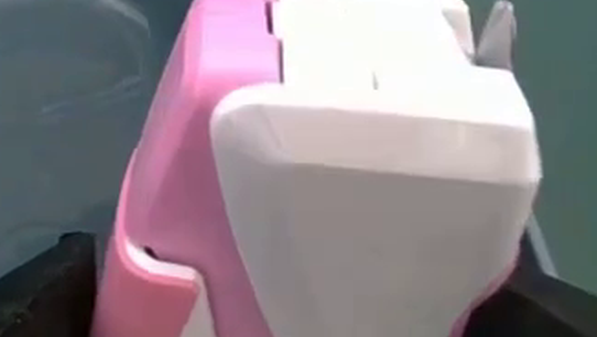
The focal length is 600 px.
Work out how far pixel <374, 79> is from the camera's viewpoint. 0.068 meters.
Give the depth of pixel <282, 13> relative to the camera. 0.078 meters.
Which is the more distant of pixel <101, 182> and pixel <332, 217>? Pixel <101, 182>.
